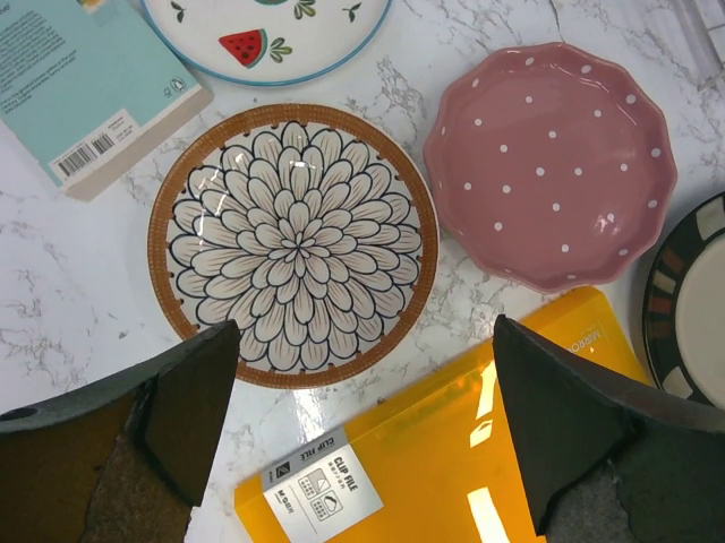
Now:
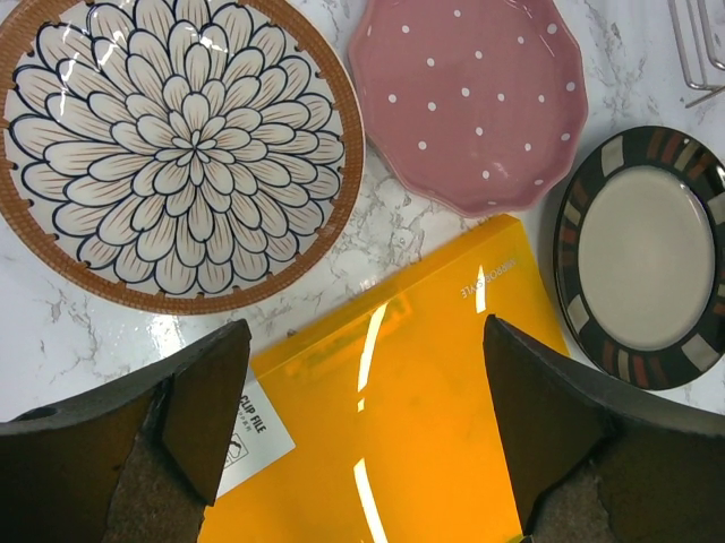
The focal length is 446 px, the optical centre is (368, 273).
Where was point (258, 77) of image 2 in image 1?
[348, 183]
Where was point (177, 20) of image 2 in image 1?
[284, 147]
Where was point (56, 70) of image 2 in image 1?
[199, 199]
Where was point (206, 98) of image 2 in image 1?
[307, 205]
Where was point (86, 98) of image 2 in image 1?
[219, 216]
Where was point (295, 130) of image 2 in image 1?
[379, 224]
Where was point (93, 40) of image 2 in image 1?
[224, 172]
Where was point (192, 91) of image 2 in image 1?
[295, 200]
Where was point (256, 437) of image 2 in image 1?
[349, 494]
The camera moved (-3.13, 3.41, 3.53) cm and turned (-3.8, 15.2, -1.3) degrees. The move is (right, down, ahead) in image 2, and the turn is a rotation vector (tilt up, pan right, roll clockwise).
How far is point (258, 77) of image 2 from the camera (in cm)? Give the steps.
In image 1: (348, 183)
Lens distortion: small
Corrected for the turn = (348, 183) rotated by (3.8, -15.2, 1.3) degrees = (226, 144)
Disparity in y = 144 - 77 = 67 px
Pixels from centre = 144 - 273 = -129 px
Depth = (focal length · move down - pixels from centre · move ahead) / disparity = (446 · 3.41 - (-129) · 3.53) / 67 = (1520.86 - (-455.37)) / 67 = 1976.23 / 67 = 29.5 cm
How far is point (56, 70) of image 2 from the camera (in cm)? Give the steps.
In image 1: (199, 199)
Lens distortion: small
Corrected for the turn = (199, 199) rotated by (3.8, -15.2, 1.3) degrees = (43, 148)
Disparity in y = 148 - 70 = 78 px
Pixels from centre = 148 - 273 = -125 px
Depth = (focal length · move down - pixels from centre · move ahead) / disparity = (446 · 3.41 - (-125) · 3.53) / 78 = (1520.86 - (-441.25)) / 78 = 1962.11 / 78 = 25.2 cm
